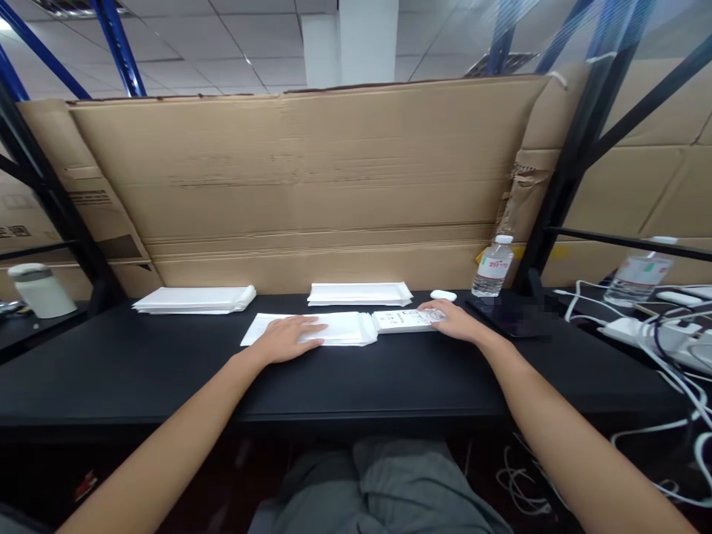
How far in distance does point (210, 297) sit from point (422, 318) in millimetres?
503

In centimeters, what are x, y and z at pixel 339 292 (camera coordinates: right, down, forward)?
(-4.4, 8.5, 57.8)

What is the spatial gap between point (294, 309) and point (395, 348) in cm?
27.4

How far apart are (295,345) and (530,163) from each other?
69.0 centimetres

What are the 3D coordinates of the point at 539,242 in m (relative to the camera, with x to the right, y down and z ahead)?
(0.462, -0.082, 0.617)

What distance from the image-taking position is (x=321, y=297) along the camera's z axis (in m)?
0.562

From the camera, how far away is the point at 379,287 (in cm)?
60.3

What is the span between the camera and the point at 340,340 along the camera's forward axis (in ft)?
1.430

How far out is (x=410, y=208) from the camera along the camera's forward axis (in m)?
0.576

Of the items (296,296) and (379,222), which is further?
(296,296)

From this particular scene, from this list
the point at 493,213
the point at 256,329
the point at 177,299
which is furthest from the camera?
the point at 493,213

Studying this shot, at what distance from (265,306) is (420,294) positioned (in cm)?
41.1

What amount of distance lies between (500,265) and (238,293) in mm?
649

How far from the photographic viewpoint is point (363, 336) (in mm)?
447

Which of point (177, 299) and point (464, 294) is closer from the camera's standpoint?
point (177, 299)

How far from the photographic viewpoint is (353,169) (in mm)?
516

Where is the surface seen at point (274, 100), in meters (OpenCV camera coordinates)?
(-0.159, -0.427, 0.420)

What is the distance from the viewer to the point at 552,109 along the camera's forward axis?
1.544 ft

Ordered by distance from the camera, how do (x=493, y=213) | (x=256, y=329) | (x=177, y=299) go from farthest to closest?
1. (x=493, y=213)
2. (x=177, y=299)
3. (x=256, y=329)

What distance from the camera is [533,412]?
0.294 meters

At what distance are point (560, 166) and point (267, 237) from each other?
27.39 inches

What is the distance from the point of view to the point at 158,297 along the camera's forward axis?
0.537 meters
